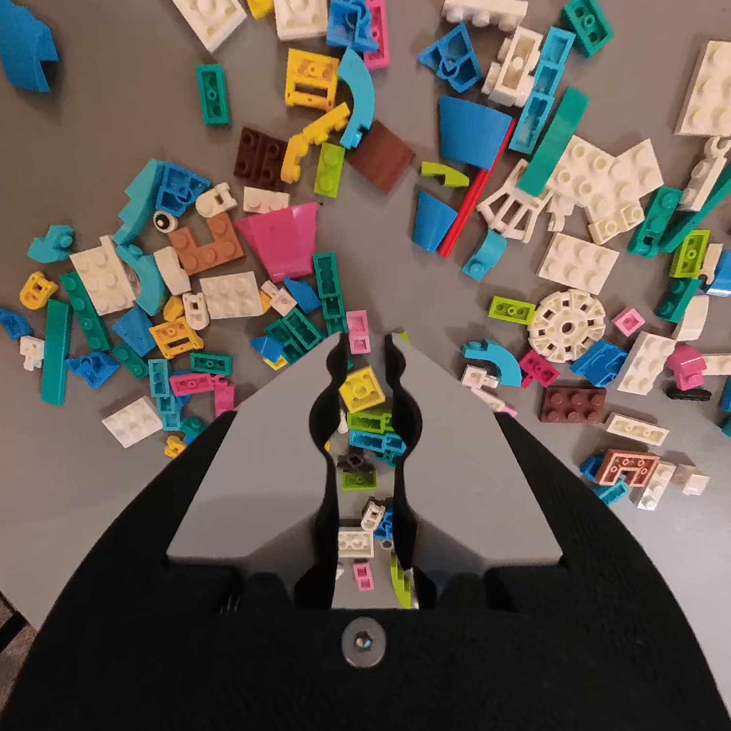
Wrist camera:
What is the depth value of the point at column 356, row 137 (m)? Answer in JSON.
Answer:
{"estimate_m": 0.130}
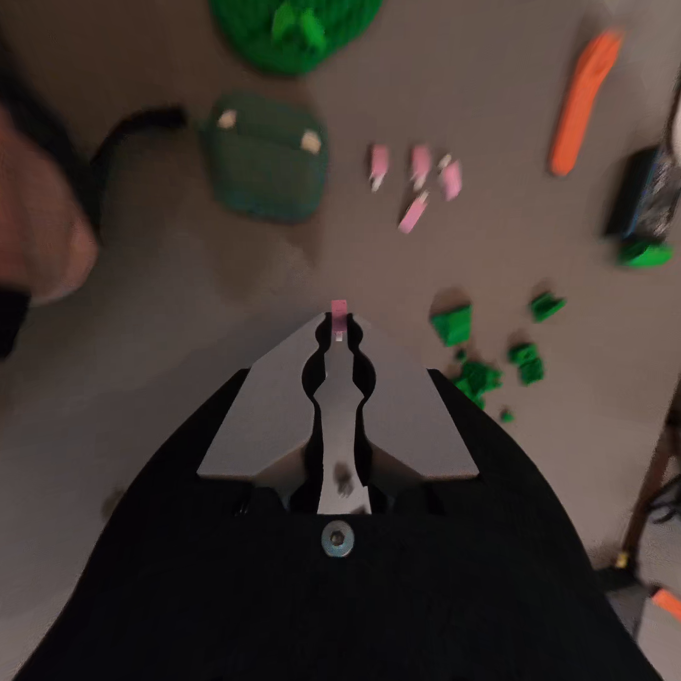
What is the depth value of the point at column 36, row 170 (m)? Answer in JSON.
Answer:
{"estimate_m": 0.095}
